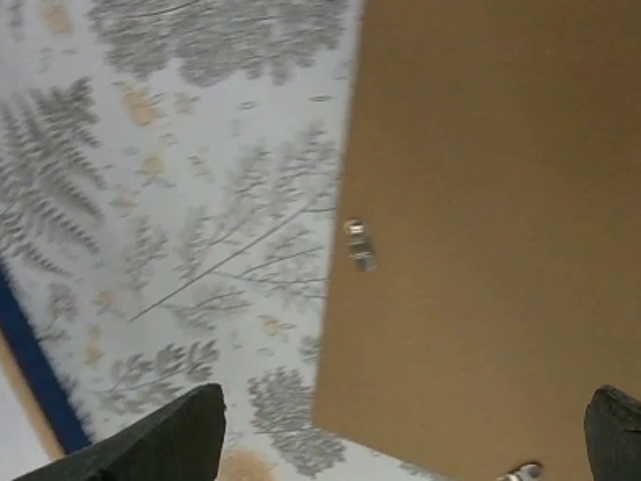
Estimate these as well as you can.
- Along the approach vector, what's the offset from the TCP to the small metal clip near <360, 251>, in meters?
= 0.123
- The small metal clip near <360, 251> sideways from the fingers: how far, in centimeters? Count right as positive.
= -1.8
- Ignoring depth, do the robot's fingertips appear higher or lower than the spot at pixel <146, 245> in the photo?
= lower
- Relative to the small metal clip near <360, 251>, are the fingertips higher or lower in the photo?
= lower
